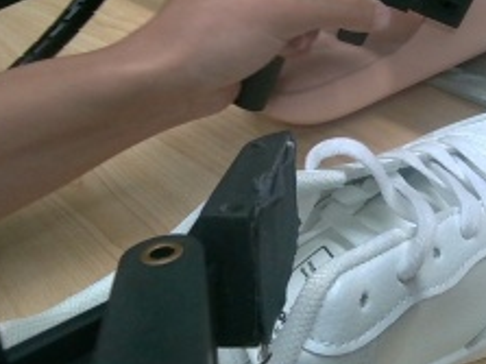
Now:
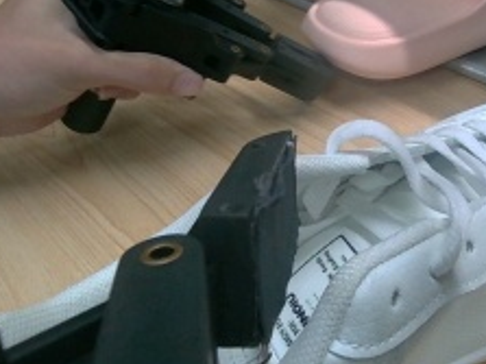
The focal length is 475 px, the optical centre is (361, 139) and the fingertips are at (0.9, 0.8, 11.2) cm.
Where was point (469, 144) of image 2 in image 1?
[442, 159]
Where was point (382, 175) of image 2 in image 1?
[362, 189]
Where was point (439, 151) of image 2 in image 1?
[413, 166]
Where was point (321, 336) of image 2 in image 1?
[295, 335]
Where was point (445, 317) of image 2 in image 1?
[414, 318]
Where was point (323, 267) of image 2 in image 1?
[306, 274]
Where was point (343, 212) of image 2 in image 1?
[325, 224]
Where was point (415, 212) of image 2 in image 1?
[390, 223]
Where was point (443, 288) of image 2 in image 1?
[410, 292]
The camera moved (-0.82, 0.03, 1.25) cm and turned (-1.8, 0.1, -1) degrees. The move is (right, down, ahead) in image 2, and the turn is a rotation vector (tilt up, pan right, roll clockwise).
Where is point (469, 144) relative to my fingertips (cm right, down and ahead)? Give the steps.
Same point in image 1: (442, 159)
Lens distortion: small
With the camera's turn undone = (442, 159) rotated by (1.8, -0.1, 1) degrees = (441, 145)
Shift in x = 441 − 469 = -28 px
Pixels from centre = 441 − 361 = 80 px
Depth = (focal length × move right − pixels from centre × move ahead) ÷ shift = (475 × (-0.82) − 80 × 1.25) ÷ (-28) = (-389.5 − 100) ÷ (-28) = -489.5 ÷ (-28) = 17.5 cm
Right of the camera = (x − centre x) × depth ÷ focal length = (469 − 361) × 17.5 ÷ 475 = 4.0 cm
Down from the camera = (y − centre y) × depth ÷ focal length = (144 − 139) × 17.5 ÷ 475 = 0.2 cm
From the fingertips = (right, down, depth) − fingertips = (4.0, 0.2, 17.5) − (0.9, 0.8, 11.2) = (3.1, -0.6, 6.3) cm
Between the fingers? no
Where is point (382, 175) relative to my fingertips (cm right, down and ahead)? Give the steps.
Same point in image 1: (362, 189)
Lens distortion: small
With the camera's turn undone = (362, 189) rotated by (1.8, -0.1, 1) degrees = (360, 174)
Shift in x = 360 − 382 = -22 px
Pixels from centre = 360 − 361 = -1 px
Depth = (focal length × move right − pixels from centre × move ahead) ÷ shift = (475 × (-0.82) − (-1) × 1.25) ÷ (-22) = (-389.5 − (-1.25)) ÷ (-22) = -388.25 ÷ (-22) = 17.6 cm
Right of the camera = (x − centre x) × depth ÷ focal length = (382 − 361) × 17.6 ÷ 475 = 0.8 cm
Down from the camera = (y − centre y) × depth ÷ focal length = (175 − 139) × 17.6 ÷ 475 = 1.3 cm
From the fingertips = (right, down, depth) − fingertips = (0.8, 1.3, 17.6) − (0.9, 0.8, 11.2) = (-0.1, 0.5, 6.4) cm
Between the fingers? no
